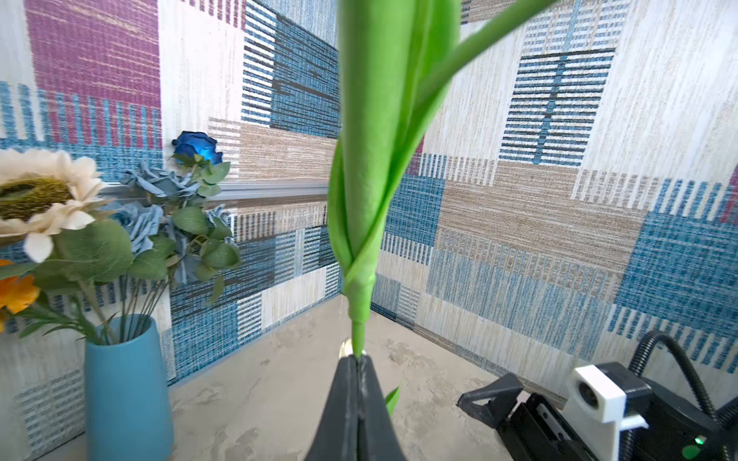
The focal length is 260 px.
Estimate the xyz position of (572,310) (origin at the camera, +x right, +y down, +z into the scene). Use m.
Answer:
(0.508, 0.191, 0.598)

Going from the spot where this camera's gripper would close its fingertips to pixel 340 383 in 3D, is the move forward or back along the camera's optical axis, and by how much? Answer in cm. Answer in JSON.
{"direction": "back", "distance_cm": 1.9}

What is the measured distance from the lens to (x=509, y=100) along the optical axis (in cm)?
61.5

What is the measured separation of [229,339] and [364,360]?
0.69 m

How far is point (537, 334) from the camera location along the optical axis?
64.7 centimetres

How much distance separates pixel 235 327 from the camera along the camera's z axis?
2.155 ft

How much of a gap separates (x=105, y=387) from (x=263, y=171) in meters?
0.44

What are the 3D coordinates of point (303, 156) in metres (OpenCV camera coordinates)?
(-0.139, -0.170, 0.704)

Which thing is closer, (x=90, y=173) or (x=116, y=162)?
(x=90, y=173)

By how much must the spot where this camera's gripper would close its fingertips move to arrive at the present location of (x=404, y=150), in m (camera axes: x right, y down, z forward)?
(0.015, -0.070, -0.022)

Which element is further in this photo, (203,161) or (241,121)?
(241,121)

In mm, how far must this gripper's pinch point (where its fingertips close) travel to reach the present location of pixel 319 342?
664

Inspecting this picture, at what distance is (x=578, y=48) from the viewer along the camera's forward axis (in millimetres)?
531

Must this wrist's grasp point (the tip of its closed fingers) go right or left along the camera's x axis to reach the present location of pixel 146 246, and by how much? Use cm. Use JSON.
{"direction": "left", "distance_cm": 25.9}

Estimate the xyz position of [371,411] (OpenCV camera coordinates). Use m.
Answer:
(0.005, 0.047, 0.069)

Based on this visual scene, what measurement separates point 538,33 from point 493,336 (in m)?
0.70

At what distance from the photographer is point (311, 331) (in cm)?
73.8

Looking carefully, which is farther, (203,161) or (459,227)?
(459,227)

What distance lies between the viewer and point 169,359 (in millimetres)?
542

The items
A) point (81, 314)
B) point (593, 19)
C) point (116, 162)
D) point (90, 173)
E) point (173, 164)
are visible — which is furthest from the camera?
point (593, 19)

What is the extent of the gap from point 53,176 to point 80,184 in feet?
0.07

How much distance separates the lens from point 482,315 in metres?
0.72

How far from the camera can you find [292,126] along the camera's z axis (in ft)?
2.13

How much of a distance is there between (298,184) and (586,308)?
71.9 cm

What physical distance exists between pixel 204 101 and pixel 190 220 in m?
0.25

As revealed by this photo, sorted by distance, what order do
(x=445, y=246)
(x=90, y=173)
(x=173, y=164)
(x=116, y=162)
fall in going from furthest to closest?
(x=445, y=246), (x=173, y=164), (x=116, y=162), (x=90, y=173)

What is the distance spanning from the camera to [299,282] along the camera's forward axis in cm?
80.9
